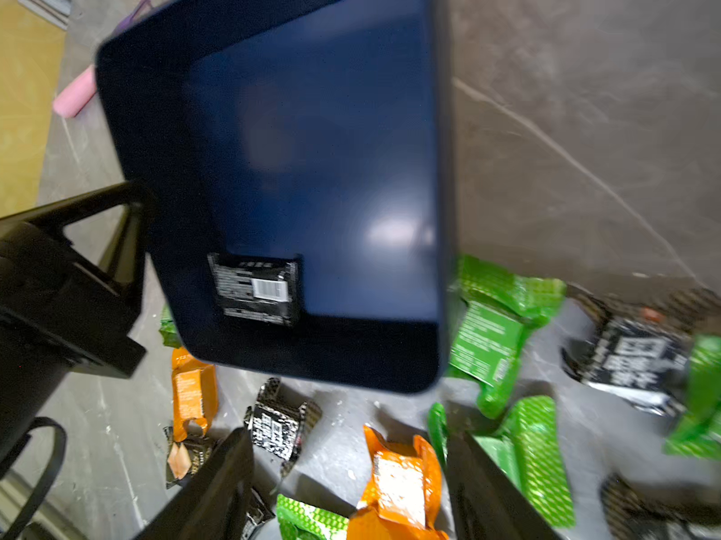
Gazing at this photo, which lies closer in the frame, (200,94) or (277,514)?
(200,94)

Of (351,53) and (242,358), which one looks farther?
(242,358)

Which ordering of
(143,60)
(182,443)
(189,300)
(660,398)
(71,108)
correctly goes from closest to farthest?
(660,398) < (143,60) < (189,300) < (182,443) < (71,108)

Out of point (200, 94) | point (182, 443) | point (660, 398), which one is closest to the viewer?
point (660, 398)

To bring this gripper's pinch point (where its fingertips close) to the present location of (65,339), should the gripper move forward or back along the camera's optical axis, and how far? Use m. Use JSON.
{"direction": "forward", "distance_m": 0.018}

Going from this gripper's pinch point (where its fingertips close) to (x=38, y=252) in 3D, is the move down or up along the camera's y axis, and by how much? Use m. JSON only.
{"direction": "up", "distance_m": 0.057}

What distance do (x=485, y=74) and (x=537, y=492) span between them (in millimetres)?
263

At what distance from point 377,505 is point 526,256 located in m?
0.191

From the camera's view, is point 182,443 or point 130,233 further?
point 182,443

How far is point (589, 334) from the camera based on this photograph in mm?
195

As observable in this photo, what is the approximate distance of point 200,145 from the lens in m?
0.227

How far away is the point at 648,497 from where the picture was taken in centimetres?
17.9

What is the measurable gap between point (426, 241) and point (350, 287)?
2.49 inches

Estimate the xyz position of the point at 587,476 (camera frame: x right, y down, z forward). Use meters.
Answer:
(0.134, 0.115, 0.189)

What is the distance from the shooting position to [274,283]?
8.99 inches

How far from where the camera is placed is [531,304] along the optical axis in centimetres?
19.0

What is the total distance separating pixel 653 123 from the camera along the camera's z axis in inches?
7.67

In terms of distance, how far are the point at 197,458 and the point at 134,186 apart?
0.229m

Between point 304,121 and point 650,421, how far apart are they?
264 millimetres

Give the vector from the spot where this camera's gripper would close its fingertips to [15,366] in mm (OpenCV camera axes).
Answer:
(-133, -15, 18)

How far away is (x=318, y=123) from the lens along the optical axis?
7.63 inches

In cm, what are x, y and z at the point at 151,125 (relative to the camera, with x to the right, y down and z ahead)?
(-14.2, -9.2, 19.7)

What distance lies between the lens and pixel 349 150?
0.193m

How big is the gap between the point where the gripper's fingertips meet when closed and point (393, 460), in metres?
0.136

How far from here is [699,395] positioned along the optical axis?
161 mm

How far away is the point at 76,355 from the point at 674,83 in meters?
0.349

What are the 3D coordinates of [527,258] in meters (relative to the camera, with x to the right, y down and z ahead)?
(0.111, -0.007, 0.210)
